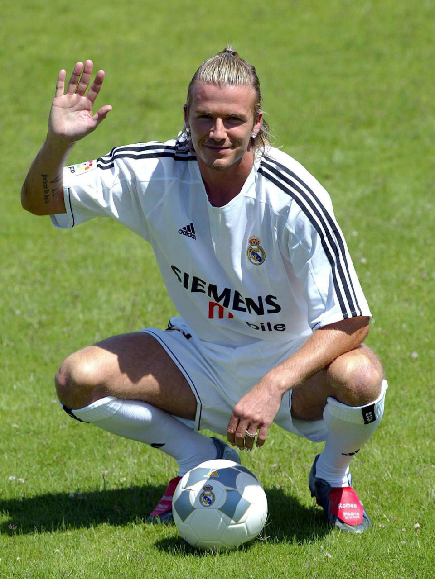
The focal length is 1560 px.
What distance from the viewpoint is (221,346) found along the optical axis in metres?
9.18

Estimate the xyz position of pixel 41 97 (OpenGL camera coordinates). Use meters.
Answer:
(-3.40, 3.73, -30.31)

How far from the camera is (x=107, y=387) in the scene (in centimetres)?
864

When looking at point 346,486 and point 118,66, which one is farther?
point 118,66

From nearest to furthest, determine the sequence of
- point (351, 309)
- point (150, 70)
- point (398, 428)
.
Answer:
point (351, 309) → point (398, 428) → point (150, 70)

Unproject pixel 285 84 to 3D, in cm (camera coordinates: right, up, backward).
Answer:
(127, 384, -2923)

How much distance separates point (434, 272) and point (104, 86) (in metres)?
15.5

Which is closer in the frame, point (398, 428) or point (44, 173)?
point (44, 173)

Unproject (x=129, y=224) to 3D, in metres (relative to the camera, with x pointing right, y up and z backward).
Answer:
(-0.51, 0.38, -9.05)

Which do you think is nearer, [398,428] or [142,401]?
[142,401]

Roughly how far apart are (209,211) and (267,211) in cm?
43

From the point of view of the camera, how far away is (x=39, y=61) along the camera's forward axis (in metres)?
32.7

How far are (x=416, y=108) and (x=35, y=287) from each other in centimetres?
1134

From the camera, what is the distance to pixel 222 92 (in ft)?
26.1

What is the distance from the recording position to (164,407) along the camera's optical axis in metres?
9.18

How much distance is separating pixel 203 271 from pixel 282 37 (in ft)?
83.1

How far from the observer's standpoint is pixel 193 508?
25.9 ft

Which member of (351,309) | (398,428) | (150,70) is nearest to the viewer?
(351,309)

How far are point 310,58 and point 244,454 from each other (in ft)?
71.9

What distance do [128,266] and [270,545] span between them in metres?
9.93

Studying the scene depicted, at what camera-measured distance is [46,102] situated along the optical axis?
30047 millimetres

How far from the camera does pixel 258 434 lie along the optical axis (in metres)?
7.53

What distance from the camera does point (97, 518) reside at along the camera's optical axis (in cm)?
899
